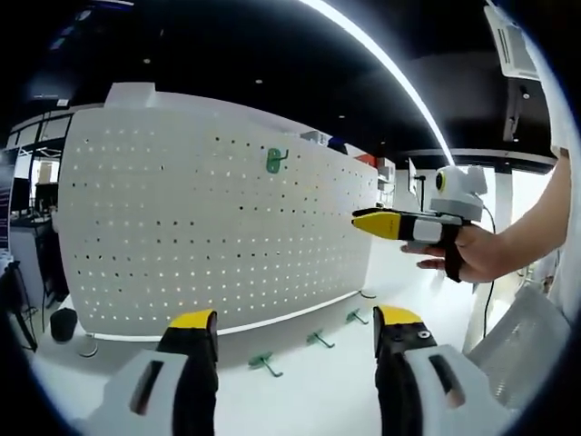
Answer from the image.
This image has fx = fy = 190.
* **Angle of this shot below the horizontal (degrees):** 4
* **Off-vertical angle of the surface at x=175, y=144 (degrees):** 0
